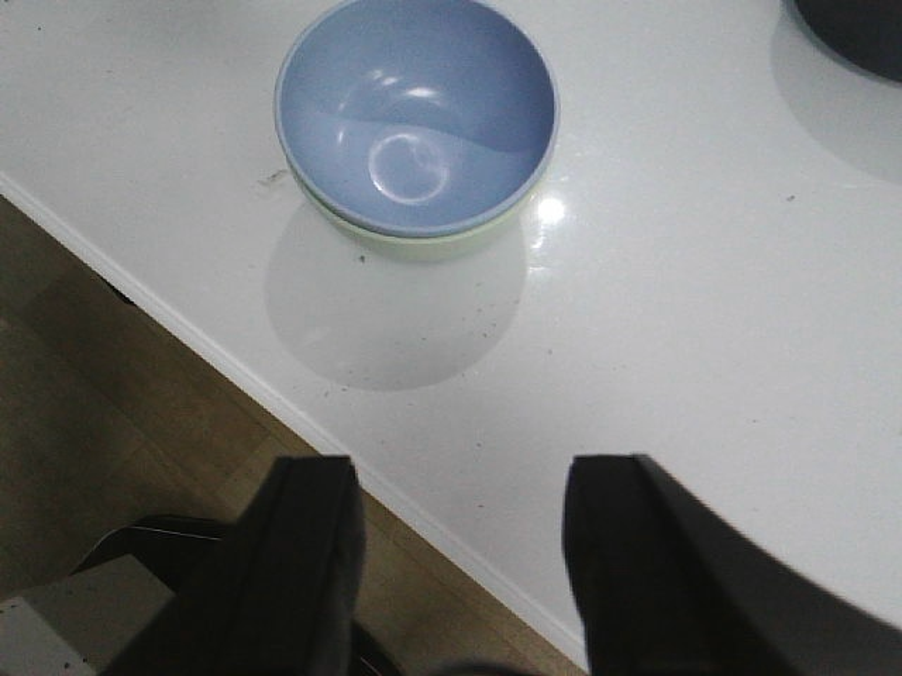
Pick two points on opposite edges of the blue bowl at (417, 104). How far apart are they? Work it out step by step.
Real span ≈ 13.3 cm
Edges: (276, 119), (555, 119)
Apparent span = 555 − 276 = 279 px
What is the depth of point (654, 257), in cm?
38.3
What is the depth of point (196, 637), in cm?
7.6
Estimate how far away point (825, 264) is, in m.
0.38
